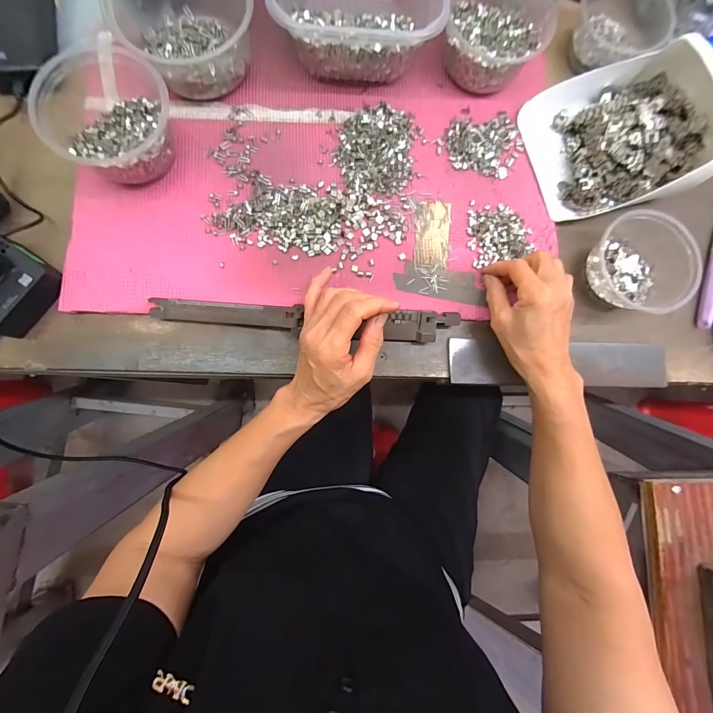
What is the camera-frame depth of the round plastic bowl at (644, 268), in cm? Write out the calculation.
Edges: (585, 264), (703, 264)
Real span across the view: about 12.8 cm
Apparent span = 703 - 585 = 118 px
Focal length: about 330 px
Depth = focal length * real span / apparent span = 330 * 12.8 / 118 = 35.8 cm
